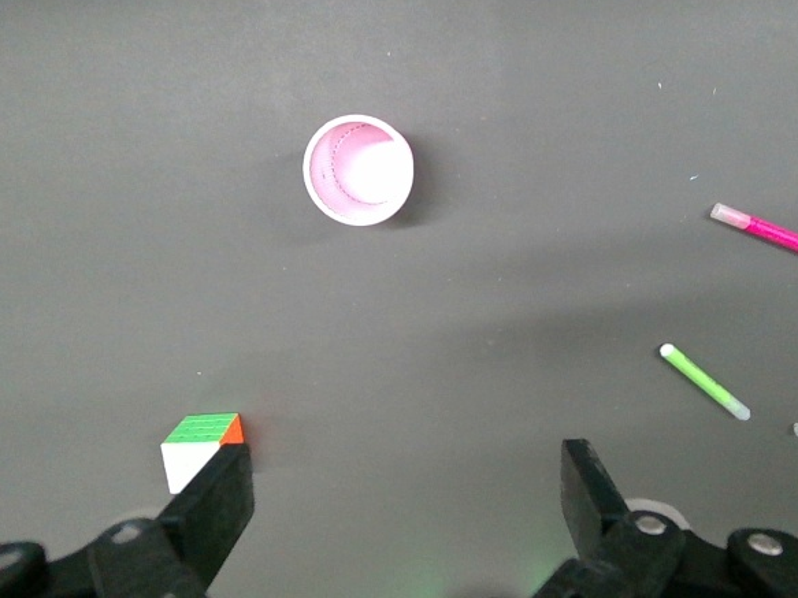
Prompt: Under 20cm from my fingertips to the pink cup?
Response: no

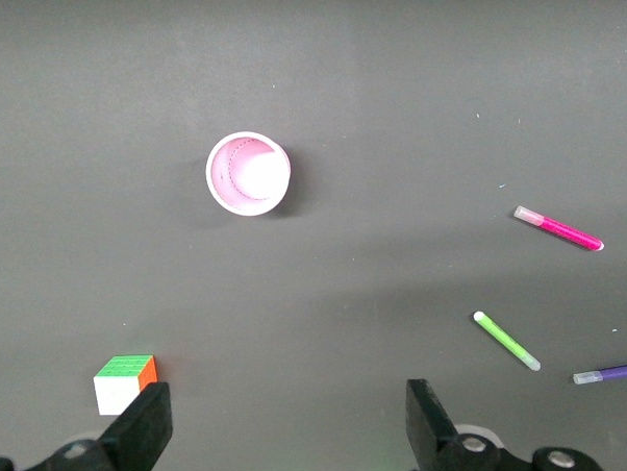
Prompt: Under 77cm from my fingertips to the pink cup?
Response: yes

